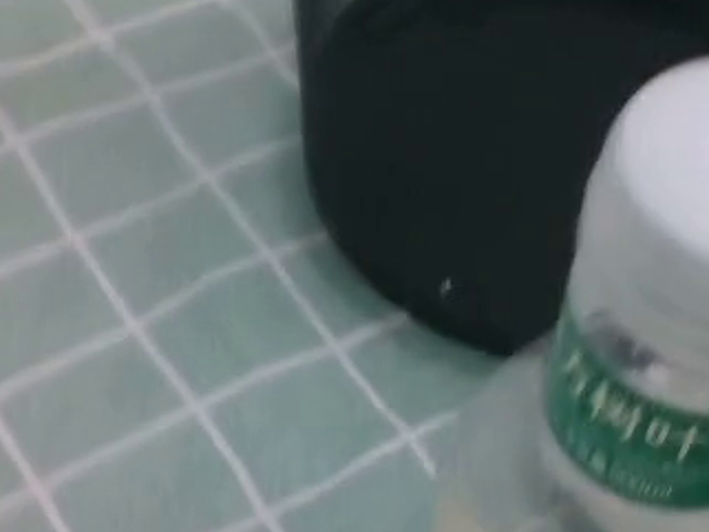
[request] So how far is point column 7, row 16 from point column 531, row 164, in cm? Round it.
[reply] approximately 22 cm
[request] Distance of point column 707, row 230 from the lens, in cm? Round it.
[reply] approximately 16 cm
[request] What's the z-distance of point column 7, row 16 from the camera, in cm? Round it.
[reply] approximately 49 cm
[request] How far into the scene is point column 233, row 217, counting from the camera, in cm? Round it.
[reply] approximately 43 cm
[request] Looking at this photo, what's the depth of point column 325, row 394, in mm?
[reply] approximately 386 mm
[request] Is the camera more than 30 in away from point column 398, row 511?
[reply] no
